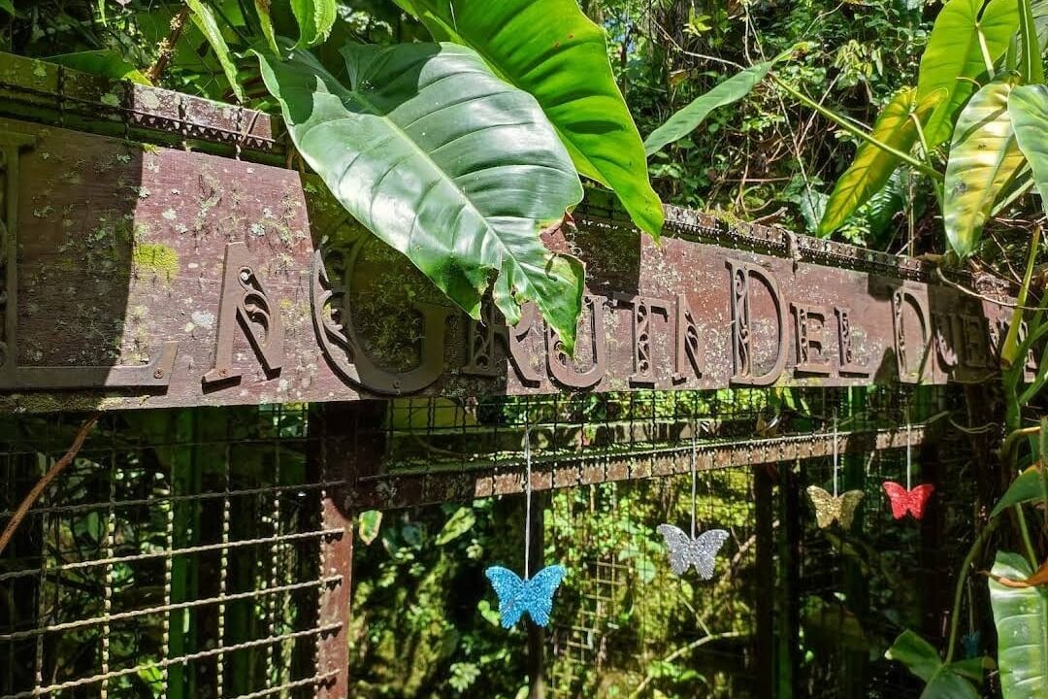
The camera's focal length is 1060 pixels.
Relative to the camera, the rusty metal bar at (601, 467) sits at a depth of 1.4 m.
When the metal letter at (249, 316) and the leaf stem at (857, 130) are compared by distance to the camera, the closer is the metal letter.
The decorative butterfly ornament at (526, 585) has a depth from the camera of 1.2 m.
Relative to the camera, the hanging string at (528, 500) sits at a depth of 1.3 m.
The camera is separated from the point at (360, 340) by 1.1 m.
